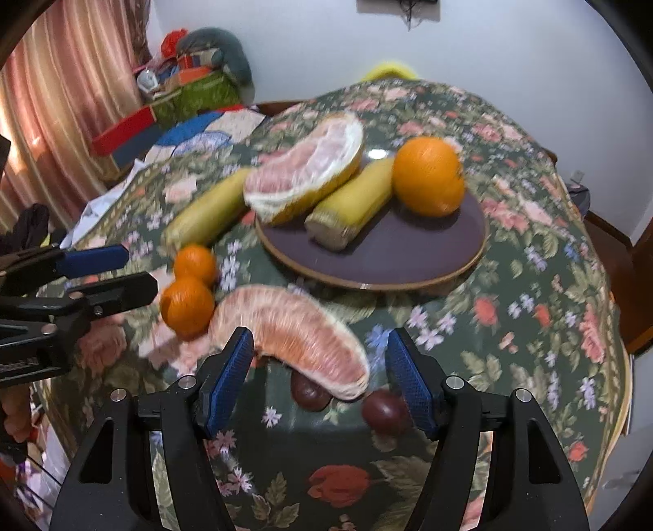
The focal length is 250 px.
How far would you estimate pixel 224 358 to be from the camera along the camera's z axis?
87 millimetres

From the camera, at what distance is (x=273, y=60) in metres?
1.10

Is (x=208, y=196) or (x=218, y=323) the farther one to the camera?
(x=208, y=196)

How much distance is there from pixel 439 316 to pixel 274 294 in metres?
0.10

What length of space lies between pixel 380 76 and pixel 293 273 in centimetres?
135.4

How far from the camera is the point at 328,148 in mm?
175

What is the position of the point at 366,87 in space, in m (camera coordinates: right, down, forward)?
(0.106, -0.412, 0.452)

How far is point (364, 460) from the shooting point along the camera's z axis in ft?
0.32

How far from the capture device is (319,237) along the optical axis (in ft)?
0.59

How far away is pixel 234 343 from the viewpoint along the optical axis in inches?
3.87

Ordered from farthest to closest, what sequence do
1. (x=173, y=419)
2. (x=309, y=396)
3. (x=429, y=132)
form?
(x=429, y=132) > (x=309, y=396) > (x=173, y=419)

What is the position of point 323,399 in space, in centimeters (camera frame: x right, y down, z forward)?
(0.2, 6.4, 11.5)

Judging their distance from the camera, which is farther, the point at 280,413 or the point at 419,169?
the point at 419,169

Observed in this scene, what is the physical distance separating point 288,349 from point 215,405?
0.06 meters

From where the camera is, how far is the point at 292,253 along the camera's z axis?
169mm

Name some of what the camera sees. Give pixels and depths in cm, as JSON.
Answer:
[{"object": "pomelo wedge", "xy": [294, 327], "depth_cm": 13.1}]

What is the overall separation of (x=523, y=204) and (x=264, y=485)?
355 millimetres

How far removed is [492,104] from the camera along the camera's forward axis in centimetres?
86.4
